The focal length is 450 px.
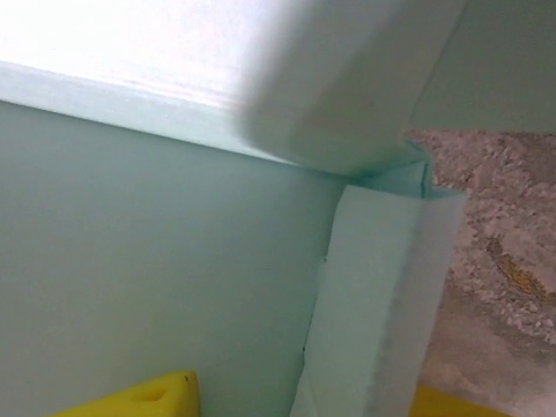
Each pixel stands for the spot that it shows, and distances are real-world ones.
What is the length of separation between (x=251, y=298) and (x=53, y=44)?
2.37 inches

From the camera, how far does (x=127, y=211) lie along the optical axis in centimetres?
9.2

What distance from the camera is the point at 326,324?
0.266ft

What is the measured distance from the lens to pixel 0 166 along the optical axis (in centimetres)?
9.1

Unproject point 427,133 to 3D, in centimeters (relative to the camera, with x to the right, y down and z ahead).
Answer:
(2.9, -1.5, 9.0)

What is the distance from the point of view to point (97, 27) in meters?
0.078

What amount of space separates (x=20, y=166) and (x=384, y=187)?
0.073 meters

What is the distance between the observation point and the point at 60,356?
0.309ft

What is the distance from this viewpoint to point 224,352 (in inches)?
3.69

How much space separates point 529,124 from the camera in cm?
8.9

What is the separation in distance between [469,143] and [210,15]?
54 mm

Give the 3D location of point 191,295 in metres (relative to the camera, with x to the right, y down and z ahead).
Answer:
(-0.018, 0.018, 0.093)

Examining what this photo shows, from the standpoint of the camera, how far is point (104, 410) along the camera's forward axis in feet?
0.235

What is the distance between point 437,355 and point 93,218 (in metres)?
0.077

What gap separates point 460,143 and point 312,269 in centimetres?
3.8

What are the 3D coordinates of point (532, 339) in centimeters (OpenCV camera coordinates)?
(5.2, 2.7, 9.3)

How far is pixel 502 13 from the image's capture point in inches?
3.42

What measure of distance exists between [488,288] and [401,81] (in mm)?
45
